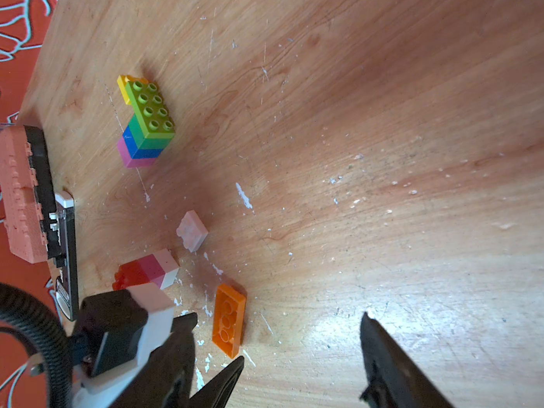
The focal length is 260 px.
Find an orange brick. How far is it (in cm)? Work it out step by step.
Pixel: (229, 320)
Endpoints: (225, 354), (232, 284)
Size in the image = √((232 − 225)² + (354 − 284)²) = 70 px
Actual size ≈ 7.0 cm
Depth = focal length × actual size ÷ size in the image = 260 × 7.0 ÷ 70 = 26.0 cm
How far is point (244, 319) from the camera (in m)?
0.27
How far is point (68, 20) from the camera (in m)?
0.43
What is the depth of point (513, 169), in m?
0.13
